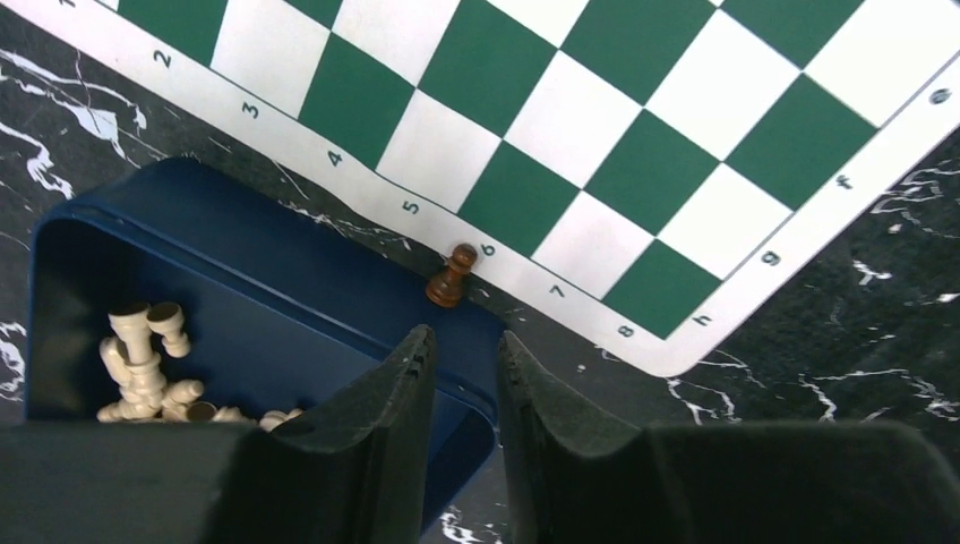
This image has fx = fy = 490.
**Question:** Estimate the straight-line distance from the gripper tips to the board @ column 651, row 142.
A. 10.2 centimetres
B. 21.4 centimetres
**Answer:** A. 10.2 centimetres

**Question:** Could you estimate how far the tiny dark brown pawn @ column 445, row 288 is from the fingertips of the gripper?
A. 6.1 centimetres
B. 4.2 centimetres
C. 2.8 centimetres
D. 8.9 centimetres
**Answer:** A. 6.1 centimetres

